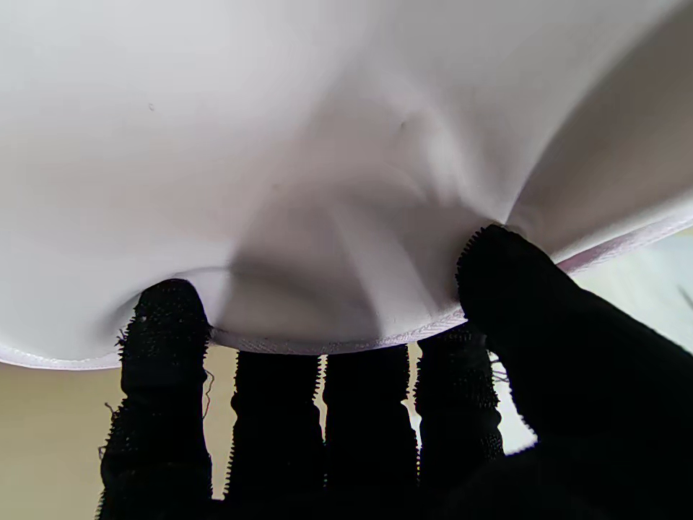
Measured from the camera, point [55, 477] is nine inches away.
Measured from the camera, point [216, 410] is eleven inches away.
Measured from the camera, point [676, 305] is twenty-three inches away.
